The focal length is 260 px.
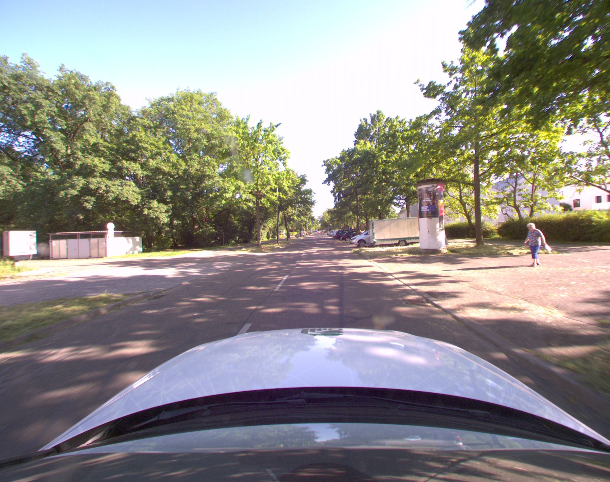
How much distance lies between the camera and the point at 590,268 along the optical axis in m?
7.68

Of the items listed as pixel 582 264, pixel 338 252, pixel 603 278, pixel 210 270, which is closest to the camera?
pixel 603 278

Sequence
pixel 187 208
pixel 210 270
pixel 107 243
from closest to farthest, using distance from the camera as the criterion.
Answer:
pixel 210 270
pixel 107 243
pixel 187 208

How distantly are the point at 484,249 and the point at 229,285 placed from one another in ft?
42.8

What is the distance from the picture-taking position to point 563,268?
8.05 metres

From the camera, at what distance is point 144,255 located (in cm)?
2162

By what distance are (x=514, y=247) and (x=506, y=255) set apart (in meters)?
2.83

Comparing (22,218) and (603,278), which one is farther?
(22,218)

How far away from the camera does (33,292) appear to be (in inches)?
333

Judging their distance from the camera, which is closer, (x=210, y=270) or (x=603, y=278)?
(x=603, y=278)

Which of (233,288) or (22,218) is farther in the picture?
(22,218)

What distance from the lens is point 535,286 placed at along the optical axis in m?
6.13

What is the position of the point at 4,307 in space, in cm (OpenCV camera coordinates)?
(-726, 157, 669)

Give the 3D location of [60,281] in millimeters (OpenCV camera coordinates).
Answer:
(-9362, 1496, 10463)

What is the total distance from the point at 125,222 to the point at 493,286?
115 ft

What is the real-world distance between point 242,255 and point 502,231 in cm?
2352

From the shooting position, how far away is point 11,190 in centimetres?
2601

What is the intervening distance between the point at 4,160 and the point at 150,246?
49.0 feet

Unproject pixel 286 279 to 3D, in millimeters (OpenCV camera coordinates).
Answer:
(-596, 1295, 8804)

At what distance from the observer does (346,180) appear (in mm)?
31355

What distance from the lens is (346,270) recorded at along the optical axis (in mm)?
10197

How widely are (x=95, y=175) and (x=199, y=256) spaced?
1220 centimetres

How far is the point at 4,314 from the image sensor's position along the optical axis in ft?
19.1
